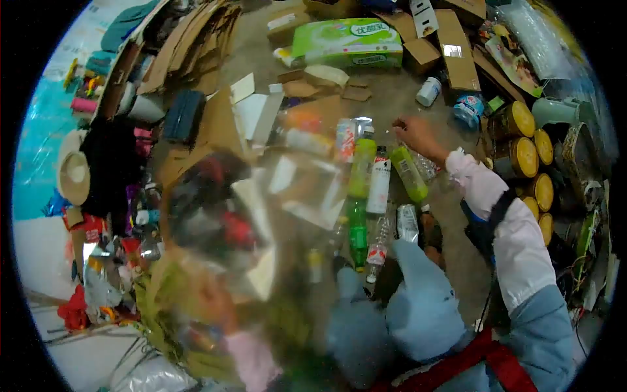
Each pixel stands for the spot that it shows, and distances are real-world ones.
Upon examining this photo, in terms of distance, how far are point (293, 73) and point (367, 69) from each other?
27.5 centimetres

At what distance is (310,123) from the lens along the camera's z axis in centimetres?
61.2

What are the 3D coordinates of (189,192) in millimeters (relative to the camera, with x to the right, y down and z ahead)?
(-285, -34, 371)

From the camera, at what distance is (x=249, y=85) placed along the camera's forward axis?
72.0cm

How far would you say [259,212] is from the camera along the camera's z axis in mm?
273

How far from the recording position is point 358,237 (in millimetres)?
630

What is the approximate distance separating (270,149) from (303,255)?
0.386m

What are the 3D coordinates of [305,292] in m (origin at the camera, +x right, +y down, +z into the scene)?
(-0.051, 0.293, 0.659)

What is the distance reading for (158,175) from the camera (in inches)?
36.87

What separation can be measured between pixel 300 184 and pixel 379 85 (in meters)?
0.453

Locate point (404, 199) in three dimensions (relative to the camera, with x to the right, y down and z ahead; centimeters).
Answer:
(26.8, -3.0, 59.9)

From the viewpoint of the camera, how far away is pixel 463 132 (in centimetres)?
54.4

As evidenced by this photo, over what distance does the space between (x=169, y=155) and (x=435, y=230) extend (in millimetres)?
1292

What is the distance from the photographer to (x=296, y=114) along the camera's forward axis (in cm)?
60.8

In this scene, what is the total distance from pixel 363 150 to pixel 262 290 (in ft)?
1.654

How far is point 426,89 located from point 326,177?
0.468 m

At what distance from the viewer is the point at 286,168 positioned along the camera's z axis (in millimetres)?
666

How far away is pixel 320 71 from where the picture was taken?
1.927 ft
